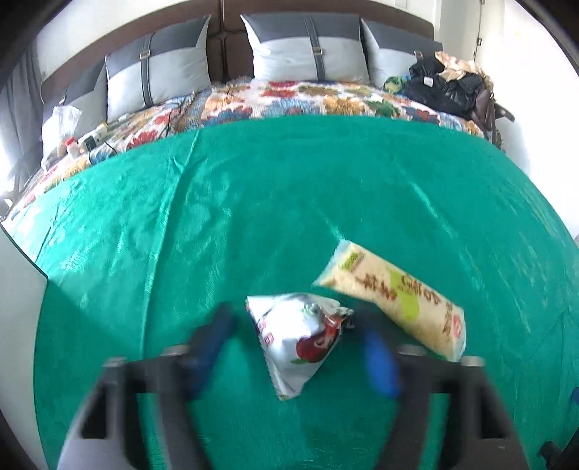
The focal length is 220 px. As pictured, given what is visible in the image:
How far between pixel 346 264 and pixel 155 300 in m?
0.124

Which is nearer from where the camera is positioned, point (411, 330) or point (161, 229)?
point (411, 330)

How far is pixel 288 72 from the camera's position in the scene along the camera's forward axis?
735 mm

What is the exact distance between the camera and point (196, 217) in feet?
0.555

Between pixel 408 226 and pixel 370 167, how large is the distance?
85 millimetres

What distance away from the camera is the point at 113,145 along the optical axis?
472 millimetres

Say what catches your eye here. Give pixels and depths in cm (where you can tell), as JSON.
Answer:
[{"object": "white board", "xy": [16, 307]}, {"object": "green cloth", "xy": [253, 217], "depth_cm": 16.8}, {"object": "white triangular snack bag", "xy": [297, 344], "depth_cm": 8.1}, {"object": "floral blanket", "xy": [308, 98], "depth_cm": 59.0}, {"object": "long yellow snack packet", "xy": [394, 297], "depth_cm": 10.6}]

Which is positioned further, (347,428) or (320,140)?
(320,140)

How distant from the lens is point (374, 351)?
0.078m

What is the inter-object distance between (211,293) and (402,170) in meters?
0.222

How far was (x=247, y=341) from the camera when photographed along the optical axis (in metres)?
0.113

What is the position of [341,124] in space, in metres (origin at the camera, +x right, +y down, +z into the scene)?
(0.071, -0.181, 0.283)

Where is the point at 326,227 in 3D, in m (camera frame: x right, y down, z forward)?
(0.025, -0.015, 0.162)

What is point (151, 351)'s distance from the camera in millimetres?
105

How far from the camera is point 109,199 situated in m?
0.191

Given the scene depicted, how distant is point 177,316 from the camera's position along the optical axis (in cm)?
12.0

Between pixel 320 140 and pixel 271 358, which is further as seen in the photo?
pixel 320 140

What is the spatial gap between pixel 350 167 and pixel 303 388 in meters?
0.198
